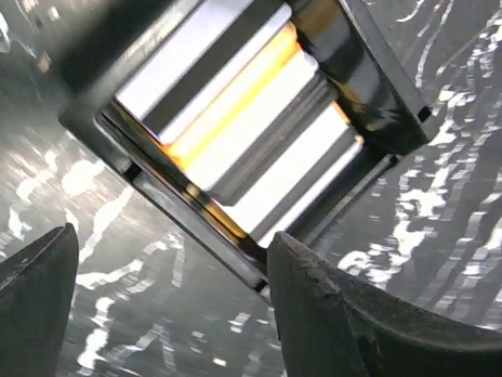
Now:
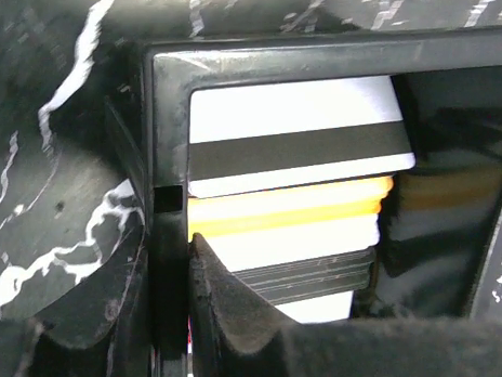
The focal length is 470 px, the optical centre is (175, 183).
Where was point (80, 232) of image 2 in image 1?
hidden
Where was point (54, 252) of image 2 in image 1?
hidden
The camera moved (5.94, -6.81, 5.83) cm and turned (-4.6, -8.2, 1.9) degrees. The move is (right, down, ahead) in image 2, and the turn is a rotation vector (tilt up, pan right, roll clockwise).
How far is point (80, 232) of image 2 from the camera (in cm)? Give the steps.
Match in image 1: hidden, so can't triangulate
Depth by eye ~ 20.3 cm
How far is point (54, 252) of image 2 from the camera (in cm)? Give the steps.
Match in image 1: hidden, so can't triangulate
Depth by eye ~ 20.4 cm
